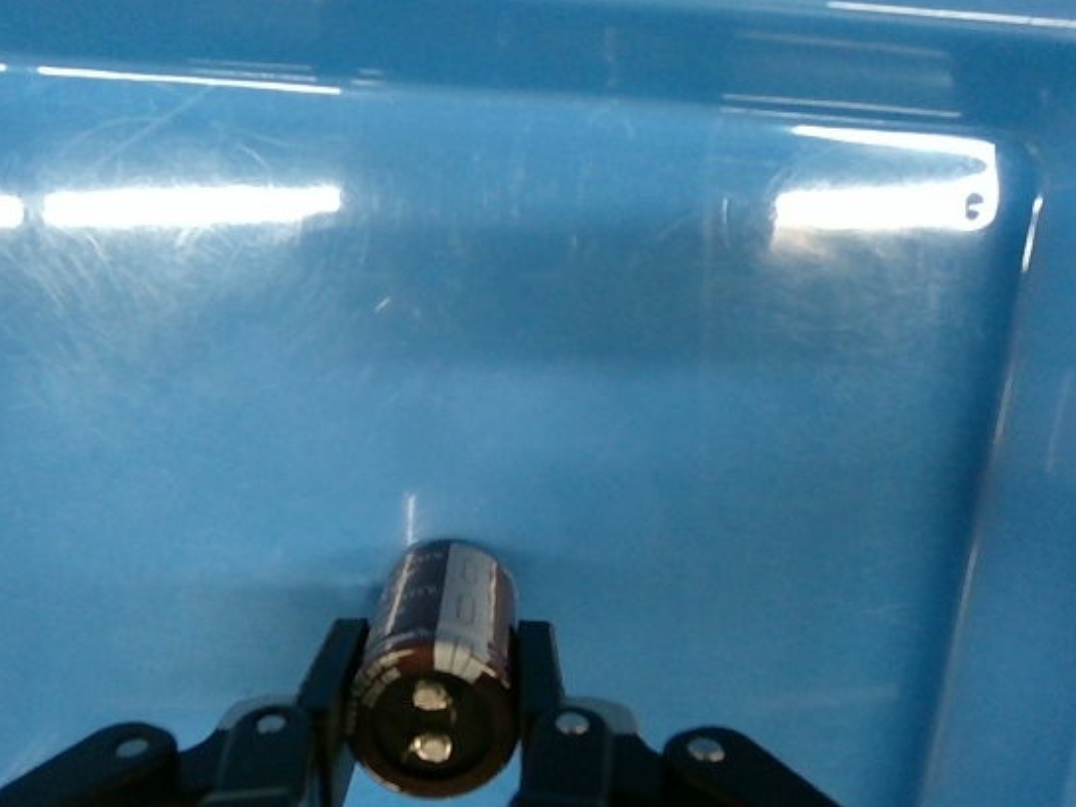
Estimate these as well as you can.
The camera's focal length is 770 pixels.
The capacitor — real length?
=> Around 5.2 cm
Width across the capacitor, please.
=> Around 2.7 cm
